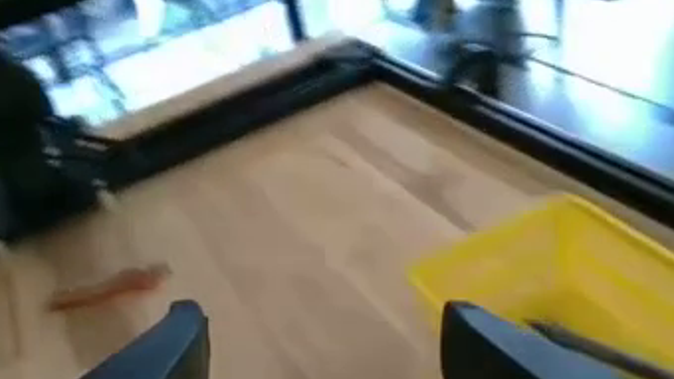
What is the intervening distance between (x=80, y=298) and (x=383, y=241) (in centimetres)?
23.5

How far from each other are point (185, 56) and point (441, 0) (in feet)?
4.189

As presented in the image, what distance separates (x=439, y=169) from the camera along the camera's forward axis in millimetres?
537

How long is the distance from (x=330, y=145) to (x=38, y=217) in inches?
10.98

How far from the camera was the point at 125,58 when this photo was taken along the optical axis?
3409mm

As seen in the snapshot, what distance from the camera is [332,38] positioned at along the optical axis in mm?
782

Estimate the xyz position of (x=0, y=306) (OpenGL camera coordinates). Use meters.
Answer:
(-0.271, -0.094, -0.489)

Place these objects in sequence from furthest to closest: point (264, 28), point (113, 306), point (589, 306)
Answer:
1. point (264, 28)
2. point (113, 306)
3. point (589, 306)

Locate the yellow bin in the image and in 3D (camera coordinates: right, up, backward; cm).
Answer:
(621, 308), at (15.4, -6.5, -36.4)

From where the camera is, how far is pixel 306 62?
737 millimetres

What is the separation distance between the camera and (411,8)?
10.361ft

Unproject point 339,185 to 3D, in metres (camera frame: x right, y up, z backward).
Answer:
(0.001, 0.003, -0.546)

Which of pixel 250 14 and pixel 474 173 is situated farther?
pixel 250 14

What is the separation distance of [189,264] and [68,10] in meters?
0.578

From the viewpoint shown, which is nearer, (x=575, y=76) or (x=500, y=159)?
(x=500, y=159)

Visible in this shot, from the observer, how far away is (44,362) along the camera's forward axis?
425 mm

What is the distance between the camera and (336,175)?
1.832 ft

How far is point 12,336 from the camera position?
0.456m
